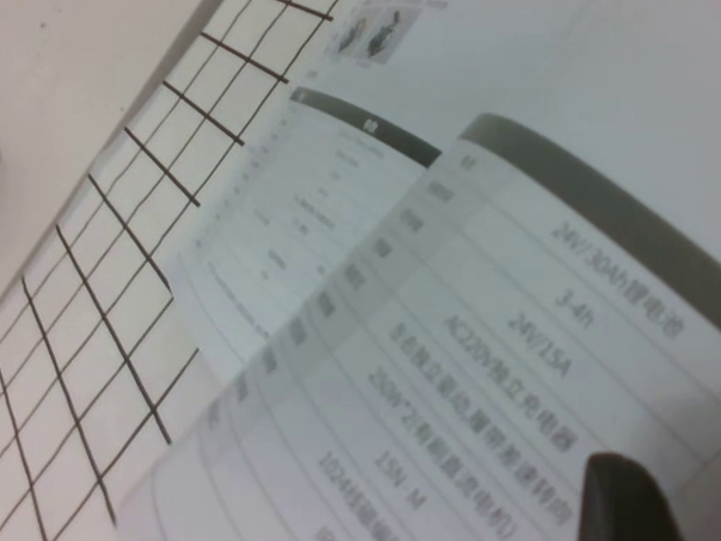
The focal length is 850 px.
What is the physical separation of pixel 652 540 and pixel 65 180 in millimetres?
618

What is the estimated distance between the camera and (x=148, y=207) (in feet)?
1.789

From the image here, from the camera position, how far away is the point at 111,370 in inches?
18.59

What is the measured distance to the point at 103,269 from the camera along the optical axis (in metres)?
0.546

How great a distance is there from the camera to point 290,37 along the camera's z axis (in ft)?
1.716

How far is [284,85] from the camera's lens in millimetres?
497

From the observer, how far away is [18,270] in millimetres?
633

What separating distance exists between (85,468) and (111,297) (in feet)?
0.381

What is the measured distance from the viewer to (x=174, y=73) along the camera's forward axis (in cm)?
62.7

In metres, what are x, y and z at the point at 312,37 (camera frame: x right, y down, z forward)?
(-0.028, -0.136, 0.502)

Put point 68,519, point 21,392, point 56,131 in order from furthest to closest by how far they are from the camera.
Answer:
point 56,131
point 21,392
point 68,519

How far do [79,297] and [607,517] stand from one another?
0.499m

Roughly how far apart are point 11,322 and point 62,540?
0.232m

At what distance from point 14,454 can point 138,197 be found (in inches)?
6.89

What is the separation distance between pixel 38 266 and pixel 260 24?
236 millimetres

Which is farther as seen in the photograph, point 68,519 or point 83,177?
point 83,177

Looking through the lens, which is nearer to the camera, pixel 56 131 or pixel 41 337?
pixel 41 337

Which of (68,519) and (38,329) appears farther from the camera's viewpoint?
(38,329)

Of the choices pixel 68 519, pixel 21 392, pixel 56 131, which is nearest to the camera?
pixel 68 519

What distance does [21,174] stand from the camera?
72.4 cm

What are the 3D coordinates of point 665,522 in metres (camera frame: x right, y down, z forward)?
(0.034, 0.028, 0.094)

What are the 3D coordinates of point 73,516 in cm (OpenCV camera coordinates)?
(-14.1, 12.1, 42.4)

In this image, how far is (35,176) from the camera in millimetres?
698
